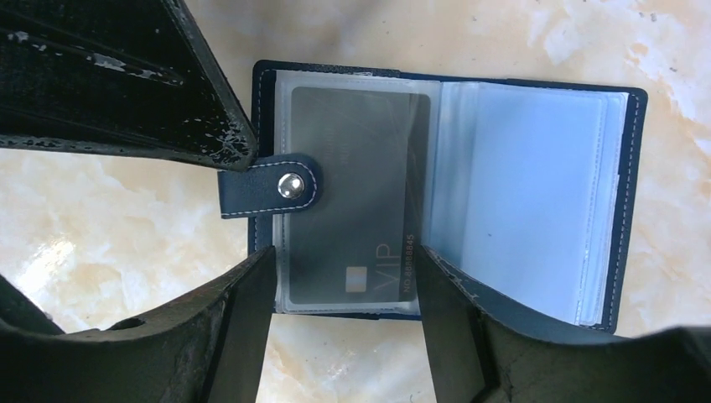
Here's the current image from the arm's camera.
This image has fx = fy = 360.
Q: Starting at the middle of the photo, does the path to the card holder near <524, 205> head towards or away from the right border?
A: towards
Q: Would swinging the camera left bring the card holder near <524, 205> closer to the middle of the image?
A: no
